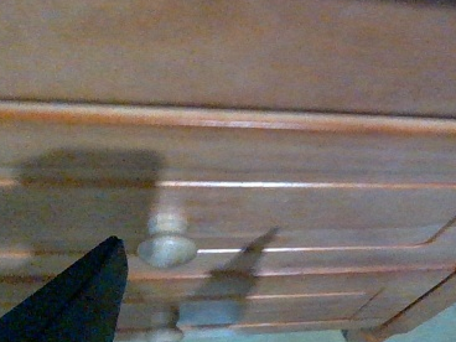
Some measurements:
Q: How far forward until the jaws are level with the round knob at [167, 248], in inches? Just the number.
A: 3.1
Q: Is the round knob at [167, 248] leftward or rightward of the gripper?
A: left
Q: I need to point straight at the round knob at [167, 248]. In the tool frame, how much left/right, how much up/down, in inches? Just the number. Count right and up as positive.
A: -2.1, -2.5
